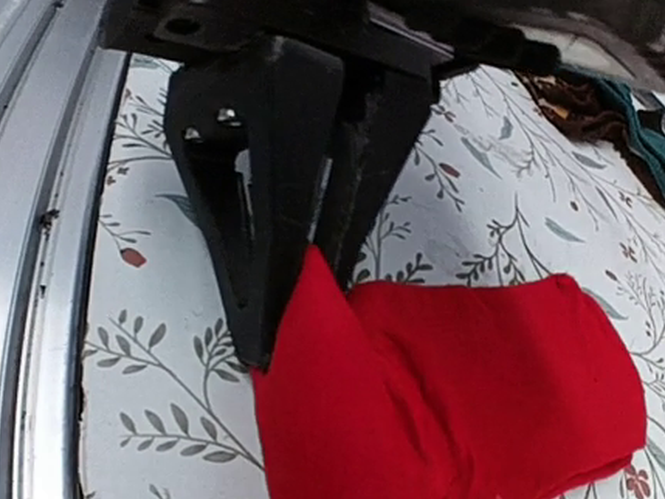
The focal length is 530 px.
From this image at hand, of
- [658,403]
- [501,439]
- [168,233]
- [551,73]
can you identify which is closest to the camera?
[551,73]

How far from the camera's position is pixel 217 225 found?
0.142 metres

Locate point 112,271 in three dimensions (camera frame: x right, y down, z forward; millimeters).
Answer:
(-66, 6, 149)

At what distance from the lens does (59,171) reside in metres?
0.166

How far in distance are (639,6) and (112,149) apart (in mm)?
174

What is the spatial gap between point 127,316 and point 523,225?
0.183m

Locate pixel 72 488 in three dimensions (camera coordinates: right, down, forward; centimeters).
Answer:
(-6.3, 5.6, 10.7)

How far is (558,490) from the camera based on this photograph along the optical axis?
5.60 inches

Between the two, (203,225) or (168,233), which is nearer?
(203,225)

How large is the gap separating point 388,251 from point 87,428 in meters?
0.122

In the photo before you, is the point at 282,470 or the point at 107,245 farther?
the point at 107,245

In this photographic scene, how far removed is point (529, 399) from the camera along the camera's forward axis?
15.5cm

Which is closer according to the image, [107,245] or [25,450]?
[25,450]

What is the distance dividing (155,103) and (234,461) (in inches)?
5.77

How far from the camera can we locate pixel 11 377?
118 millimetres

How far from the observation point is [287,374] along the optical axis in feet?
0.384

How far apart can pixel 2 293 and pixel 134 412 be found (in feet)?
0.172

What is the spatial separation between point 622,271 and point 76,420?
0.257 meters

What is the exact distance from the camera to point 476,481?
13.3 centimetres

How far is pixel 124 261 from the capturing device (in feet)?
0.502

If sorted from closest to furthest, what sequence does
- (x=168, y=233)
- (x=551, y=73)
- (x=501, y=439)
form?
(x=551, y=73) < (x=501, y=439) < (x=168, y=233)

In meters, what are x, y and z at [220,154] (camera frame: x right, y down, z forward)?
(-0.032, -0.027, 0.149)

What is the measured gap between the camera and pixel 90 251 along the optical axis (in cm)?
15.3
